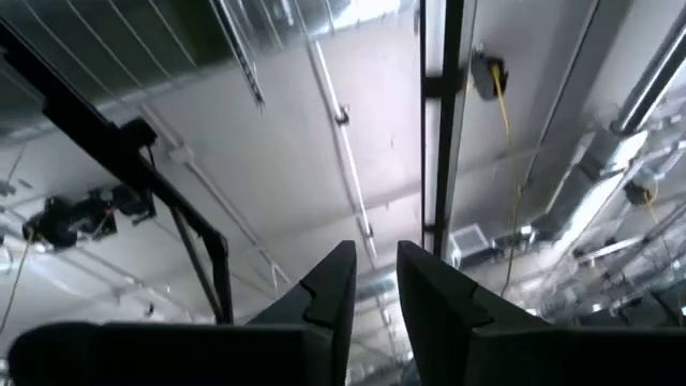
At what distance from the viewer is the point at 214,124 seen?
51.98 inches

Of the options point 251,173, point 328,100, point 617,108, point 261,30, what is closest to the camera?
point 261,30

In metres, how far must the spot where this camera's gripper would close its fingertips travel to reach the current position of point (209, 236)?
0.93

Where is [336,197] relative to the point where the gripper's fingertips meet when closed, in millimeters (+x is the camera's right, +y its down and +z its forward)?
(-48, 0, 1696)

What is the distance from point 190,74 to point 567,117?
171.8cm

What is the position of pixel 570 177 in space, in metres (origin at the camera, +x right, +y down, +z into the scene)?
(1.380, -0.102, 2.099)

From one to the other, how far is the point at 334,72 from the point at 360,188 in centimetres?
67.3

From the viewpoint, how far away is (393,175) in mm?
1768

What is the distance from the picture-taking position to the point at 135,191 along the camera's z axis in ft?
2.51

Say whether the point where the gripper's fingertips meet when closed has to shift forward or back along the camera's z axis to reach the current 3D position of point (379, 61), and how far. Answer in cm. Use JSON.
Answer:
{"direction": "forward", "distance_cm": 116.9}

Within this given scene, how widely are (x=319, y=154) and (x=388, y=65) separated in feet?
1.59

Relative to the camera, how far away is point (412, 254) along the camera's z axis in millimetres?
92

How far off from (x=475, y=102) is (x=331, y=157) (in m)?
0.67

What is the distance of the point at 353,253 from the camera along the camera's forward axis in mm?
94

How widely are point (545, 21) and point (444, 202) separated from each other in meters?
0.77

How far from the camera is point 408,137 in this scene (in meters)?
1.60

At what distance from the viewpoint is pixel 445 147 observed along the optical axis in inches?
46.00

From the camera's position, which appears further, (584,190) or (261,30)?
(584,190)

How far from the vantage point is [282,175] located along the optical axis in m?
1.60

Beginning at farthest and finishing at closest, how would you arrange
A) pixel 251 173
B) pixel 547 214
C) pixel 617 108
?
1. pixel 547 214
2. pixel 617 108
3. pixel 251 173

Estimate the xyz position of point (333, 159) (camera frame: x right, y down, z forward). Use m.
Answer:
(-0.043, -0.160, 1.596)

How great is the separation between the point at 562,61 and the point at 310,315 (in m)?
1.78

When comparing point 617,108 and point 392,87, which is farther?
point 617,108

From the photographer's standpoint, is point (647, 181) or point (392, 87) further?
point (647, 181)

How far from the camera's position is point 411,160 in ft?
5.62

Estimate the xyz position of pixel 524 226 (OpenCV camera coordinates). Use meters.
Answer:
(1.273, 0.228, 2.435)

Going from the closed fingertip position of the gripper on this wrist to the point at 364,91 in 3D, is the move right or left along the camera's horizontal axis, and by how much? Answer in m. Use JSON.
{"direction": "right", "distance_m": 0.074}
